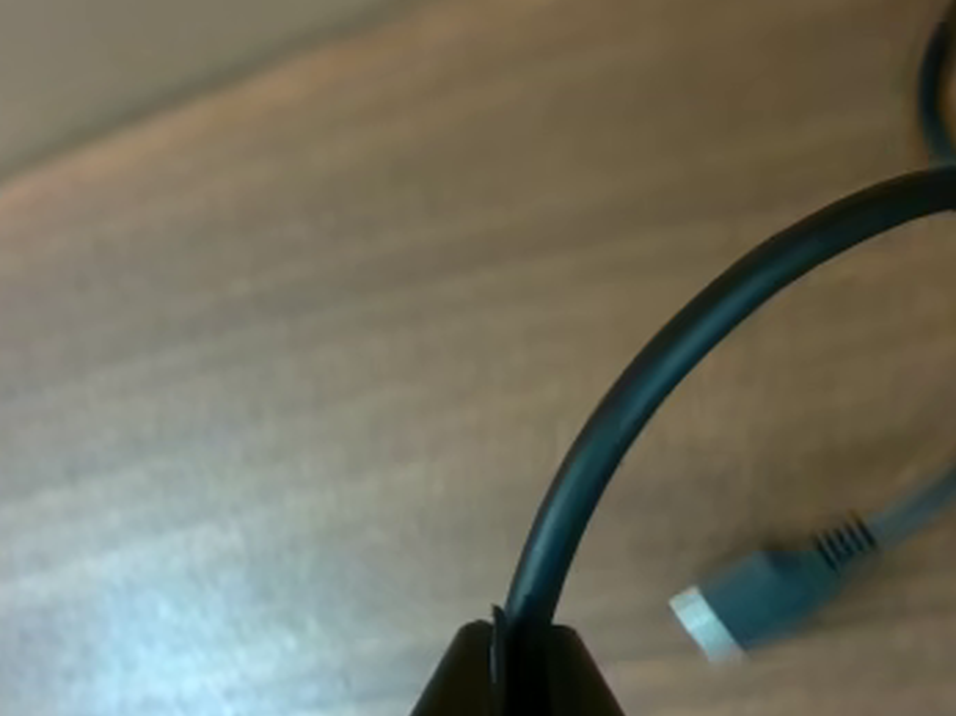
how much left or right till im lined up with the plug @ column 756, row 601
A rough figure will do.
right 6 centimeters
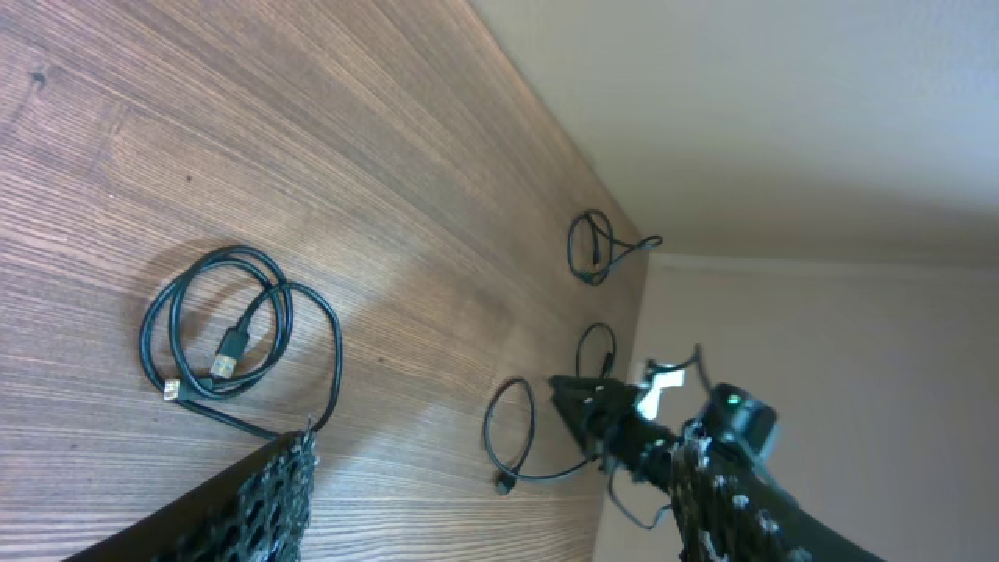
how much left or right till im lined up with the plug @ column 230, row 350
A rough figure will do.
left 17 centimeters
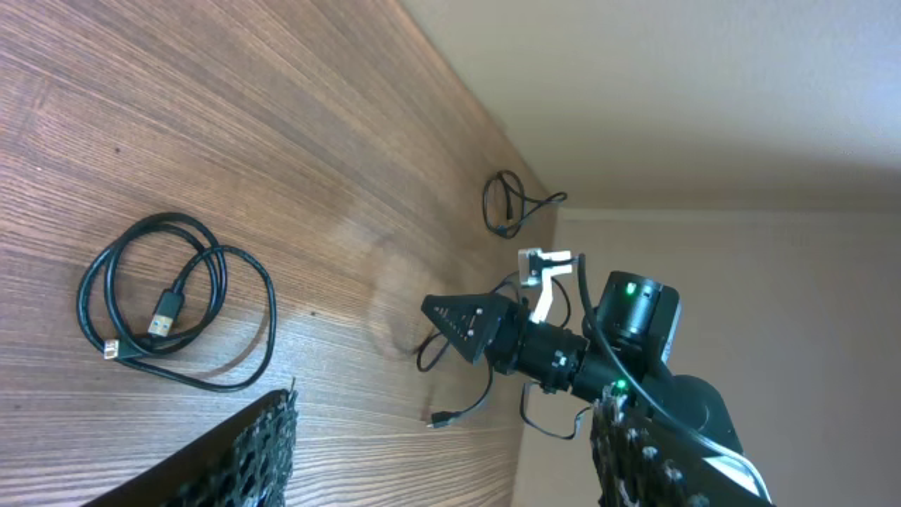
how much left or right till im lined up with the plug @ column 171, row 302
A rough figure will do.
left 20 centimeters
